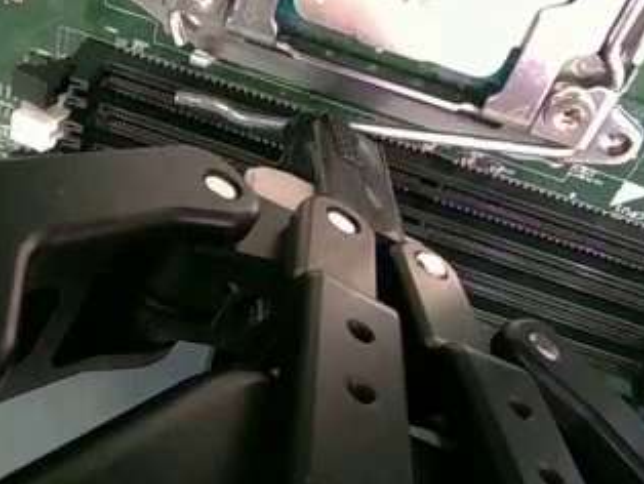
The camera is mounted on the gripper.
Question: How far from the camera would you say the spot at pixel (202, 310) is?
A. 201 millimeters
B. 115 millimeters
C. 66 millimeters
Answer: B

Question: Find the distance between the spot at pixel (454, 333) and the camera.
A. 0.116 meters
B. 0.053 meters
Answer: A

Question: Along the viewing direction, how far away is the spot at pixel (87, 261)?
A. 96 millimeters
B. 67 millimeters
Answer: A

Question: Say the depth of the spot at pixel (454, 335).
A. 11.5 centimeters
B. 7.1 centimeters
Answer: A

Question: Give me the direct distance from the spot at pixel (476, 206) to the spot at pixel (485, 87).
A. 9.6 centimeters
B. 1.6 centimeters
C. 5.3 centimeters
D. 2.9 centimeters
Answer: D

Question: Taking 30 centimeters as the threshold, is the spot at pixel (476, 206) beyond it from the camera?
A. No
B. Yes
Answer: A

